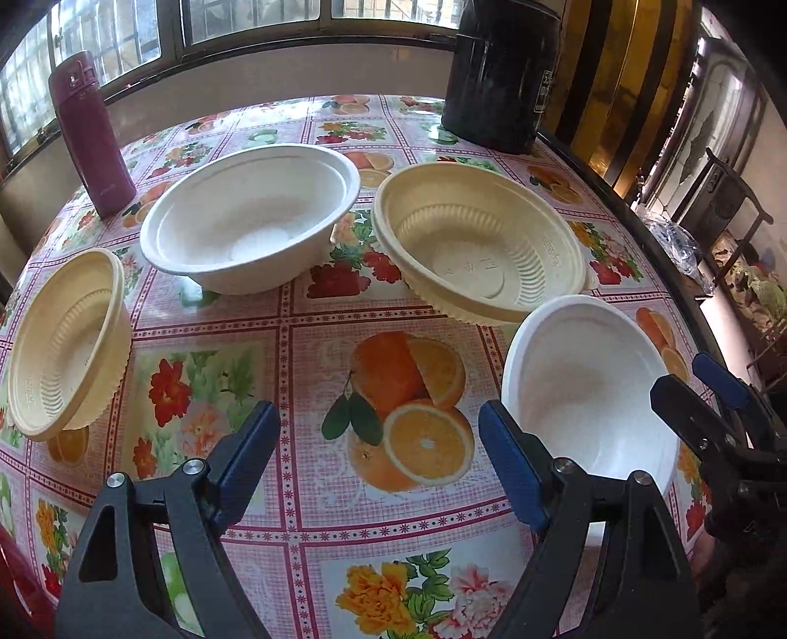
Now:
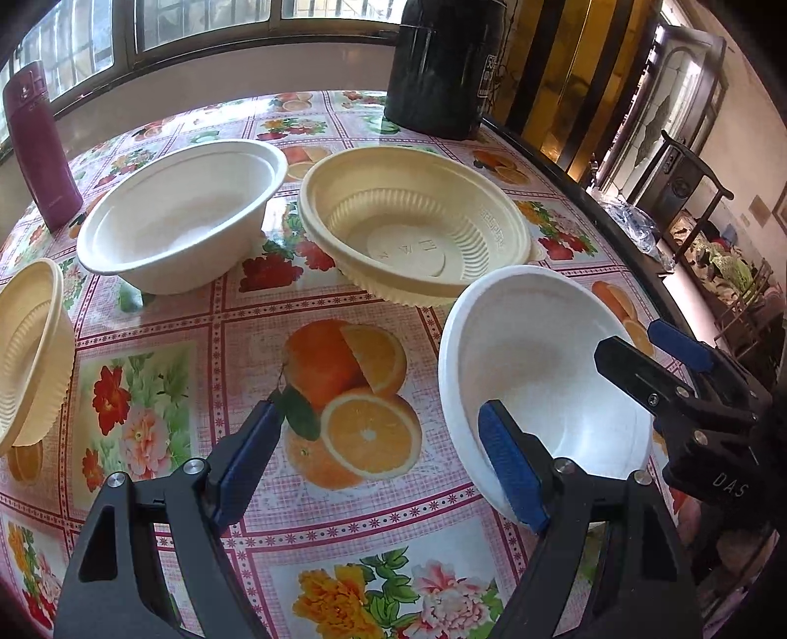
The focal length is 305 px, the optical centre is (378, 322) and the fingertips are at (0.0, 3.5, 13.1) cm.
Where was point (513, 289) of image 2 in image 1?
[570, 318]
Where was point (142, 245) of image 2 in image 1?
[208, 244]
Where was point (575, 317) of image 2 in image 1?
[623, 347]
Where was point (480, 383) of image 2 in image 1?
[535, 404]
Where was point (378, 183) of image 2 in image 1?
[444, 198]
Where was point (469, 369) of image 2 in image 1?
[526, 392]
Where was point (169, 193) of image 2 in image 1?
[234, 193]
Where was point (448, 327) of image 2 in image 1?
[512, 352]
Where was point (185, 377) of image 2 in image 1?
[251, 377]
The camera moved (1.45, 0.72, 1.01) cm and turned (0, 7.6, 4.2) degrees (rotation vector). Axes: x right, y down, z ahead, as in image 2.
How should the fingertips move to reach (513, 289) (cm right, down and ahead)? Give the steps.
Match in image 1: (570, 318)
Lens distortion: noticeable, but triangulation still works here
With the camera's turn undone = (570, 318) rotated by (0, -7.6, -4.2) degrees = (517, 307)
Shift in y = 307 - 289 = 18 px
Pixels from centre = 307 - 322 = -15 px
Depth = (focal length * move down - pixels from centre * move ahead) / shift = (305 * 0.72 - (-15) * 1.01) / 18 = (219.6 - (-15.15)) / 18 = 234.75 / 18 = 13.0 cm
Right of the camera ≈ 6.3 cm
Down from the camera ≈ -1.5 cm
Offset = (right, down, depth) - fingertips = (6.3, -1.5, 13.0) - (0.0, 3.5, 13.1) = (6.3, -5.0, -0.1) cm
Between the fingers? no
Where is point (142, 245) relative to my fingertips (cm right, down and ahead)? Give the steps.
Match in image 1: (208, 244)
Lens distortion: too large to triangulate
Depth by eye ≈ 17.3 cm
Right of the camera ≈ -17.8 cm
Down from the camera ≈ -5.8 cm
Offset = (right, down, depth) - fingertips = (-17.8, -5.8, 17.3) - (0.0, 3.5, 13.1) = (-17.8, -9.3, 4.2) cm
Between the fingers? no
